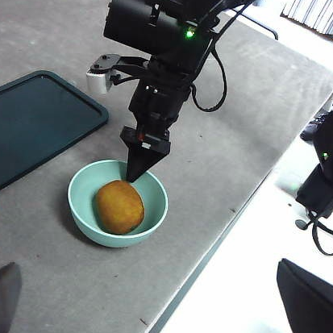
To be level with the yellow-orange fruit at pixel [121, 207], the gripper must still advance 29.7 centimetres.
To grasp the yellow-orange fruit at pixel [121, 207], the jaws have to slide left.
